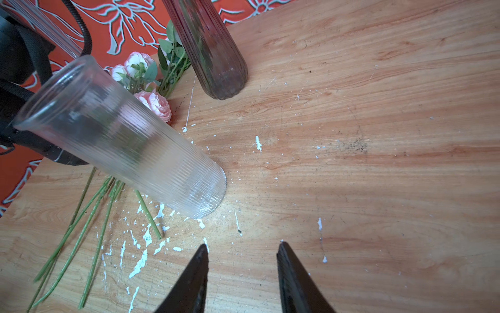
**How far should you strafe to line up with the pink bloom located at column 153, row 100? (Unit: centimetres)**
left: 18.1 centimeters

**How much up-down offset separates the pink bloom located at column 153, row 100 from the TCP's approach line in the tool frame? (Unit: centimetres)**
up: 1.2 centimeters

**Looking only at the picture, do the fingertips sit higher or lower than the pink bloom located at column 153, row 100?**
lower

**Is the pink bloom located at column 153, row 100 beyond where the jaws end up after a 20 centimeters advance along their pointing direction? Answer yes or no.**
yes

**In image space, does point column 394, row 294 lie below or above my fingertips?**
below

